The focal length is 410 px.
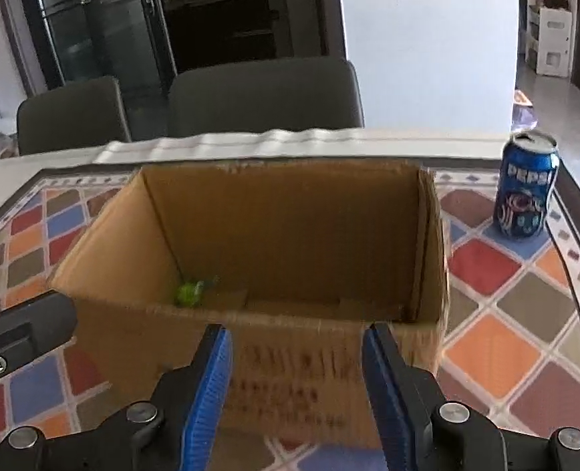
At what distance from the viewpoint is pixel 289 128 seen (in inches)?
27.85

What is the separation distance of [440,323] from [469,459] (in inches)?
4.23

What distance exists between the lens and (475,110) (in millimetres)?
1289

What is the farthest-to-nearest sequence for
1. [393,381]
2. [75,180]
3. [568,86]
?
1. [568,86]
2. [75,180]
3. [393,381]

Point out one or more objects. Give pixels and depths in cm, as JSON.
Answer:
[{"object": "soda can", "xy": [523, 188], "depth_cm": 36.1}, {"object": "box", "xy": [291, 245], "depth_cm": 33.6}]

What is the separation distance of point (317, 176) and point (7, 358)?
0.766 ft

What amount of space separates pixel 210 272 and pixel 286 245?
0.09 m

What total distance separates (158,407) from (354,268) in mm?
267

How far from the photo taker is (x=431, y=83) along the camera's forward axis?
1.27 m

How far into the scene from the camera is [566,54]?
100.08 inches

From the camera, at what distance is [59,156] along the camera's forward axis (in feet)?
2.60

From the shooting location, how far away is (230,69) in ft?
2.31

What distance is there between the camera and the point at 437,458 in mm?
69

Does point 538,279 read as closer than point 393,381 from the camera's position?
No

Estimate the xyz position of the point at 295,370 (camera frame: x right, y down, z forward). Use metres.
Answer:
(0.002, 0.068, 0.199)

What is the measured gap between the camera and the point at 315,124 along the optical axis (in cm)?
69.5

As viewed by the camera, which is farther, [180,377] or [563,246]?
[563,246]

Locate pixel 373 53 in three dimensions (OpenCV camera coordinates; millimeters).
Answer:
(275, -596, 1243)
